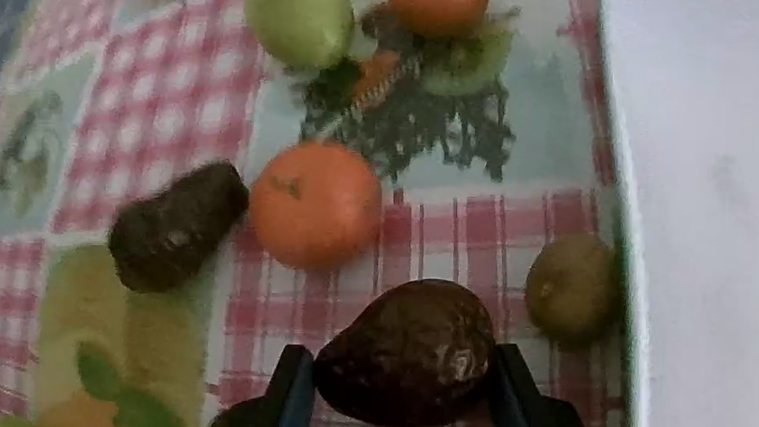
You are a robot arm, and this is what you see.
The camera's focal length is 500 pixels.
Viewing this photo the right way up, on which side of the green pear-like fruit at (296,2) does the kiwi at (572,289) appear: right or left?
right
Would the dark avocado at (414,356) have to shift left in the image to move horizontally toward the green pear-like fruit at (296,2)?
yes
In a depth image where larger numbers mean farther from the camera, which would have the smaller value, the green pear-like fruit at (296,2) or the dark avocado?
the dark avocado
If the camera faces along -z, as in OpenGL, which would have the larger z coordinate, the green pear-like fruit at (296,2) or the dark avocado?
the dark avocado
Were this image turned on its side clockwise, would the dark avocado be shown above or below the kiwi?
above
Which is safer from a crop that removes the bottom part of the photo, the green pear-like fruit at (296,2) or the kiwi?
the green pear-like fruit
